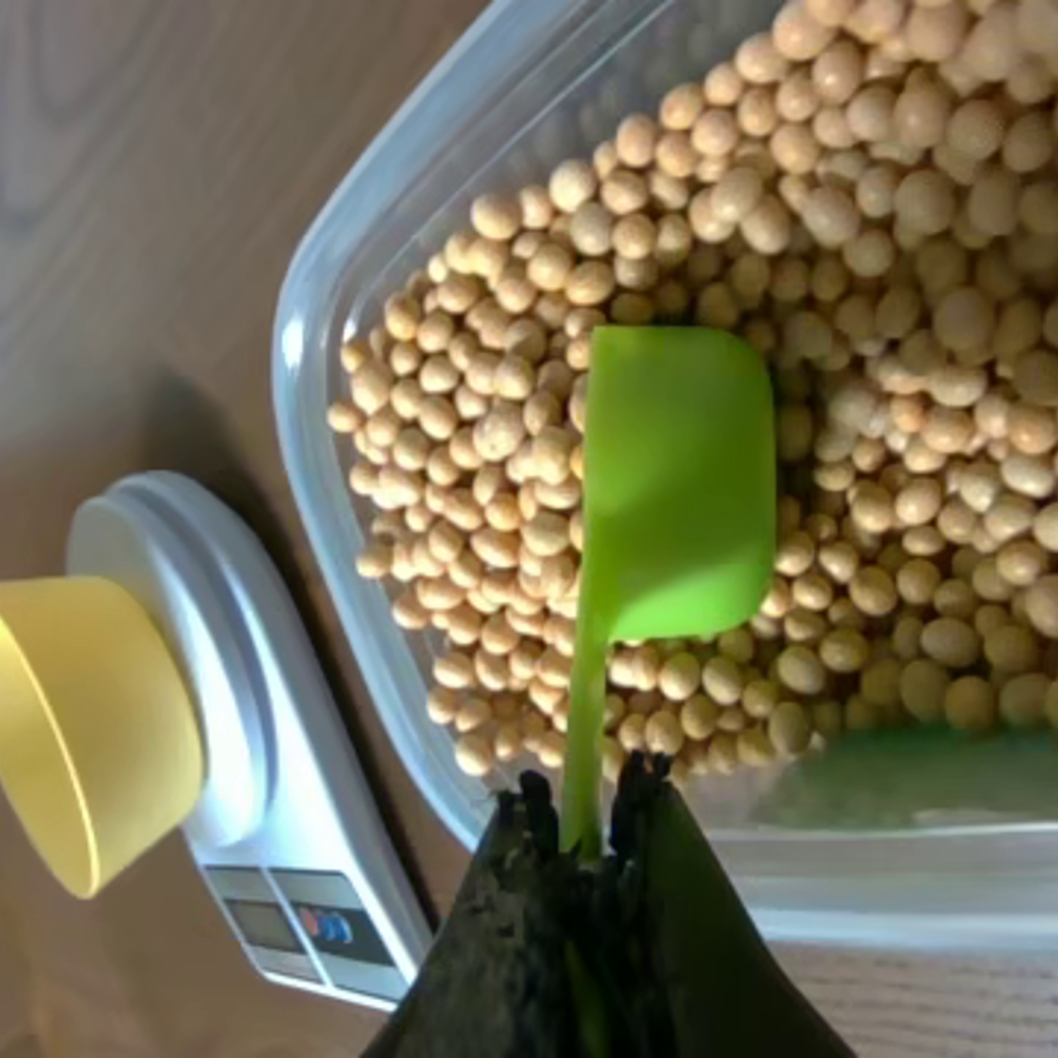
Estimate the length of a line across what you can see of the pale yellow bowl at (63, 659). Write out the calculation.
Real span ≈ 10.0 cm
Edge pixels: (31, 580), (140, 853)
Span in pixels = sqrt((140 - 31)^2 + (853 - 580)^2) = 294 px
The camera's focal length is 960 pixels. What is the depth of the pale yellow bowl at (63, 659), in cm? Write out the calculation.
Depth = focal length * real span / span in pixels = 960 * 10.0 / 294 = 32.7 cm
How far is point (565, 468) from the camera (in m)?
0.15
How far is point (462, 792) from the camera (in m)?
0.17
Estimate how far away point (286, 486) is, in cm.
32.7
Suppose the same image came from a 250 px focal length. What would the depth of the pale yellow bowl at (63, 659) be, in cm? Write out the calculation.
Depth = focal length * real span / span in pixels = 250 * 10.0 / 294 = 8.5 cm
